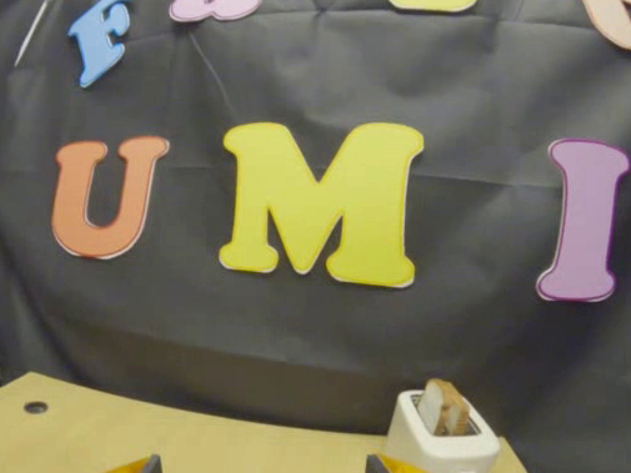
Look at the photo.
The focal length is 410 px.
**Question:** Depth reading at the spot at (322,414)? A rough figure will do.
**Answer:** Estimated at 0.70 meters.

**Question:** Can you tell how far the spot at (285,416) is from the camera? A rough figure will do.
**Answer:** Close to 0.71 meters.

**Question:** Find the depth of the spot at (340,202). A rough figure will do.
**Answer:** Somewhere near 0.69 meters.

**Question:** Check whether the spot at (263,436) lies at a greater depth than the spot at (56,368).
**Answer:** No.

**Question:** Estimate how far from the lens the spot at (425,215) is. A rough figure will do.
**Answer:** Roughly 0.65 meters.

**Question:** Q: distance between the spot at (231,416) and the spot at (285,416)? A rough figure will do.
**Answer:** 0.12 meters

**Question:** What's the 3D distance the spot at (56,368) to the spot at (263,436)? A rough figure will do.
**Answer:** I get 0.60 meters.

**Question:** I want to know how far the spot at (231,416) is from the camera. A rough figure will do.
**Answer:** That's 0.74 meters.

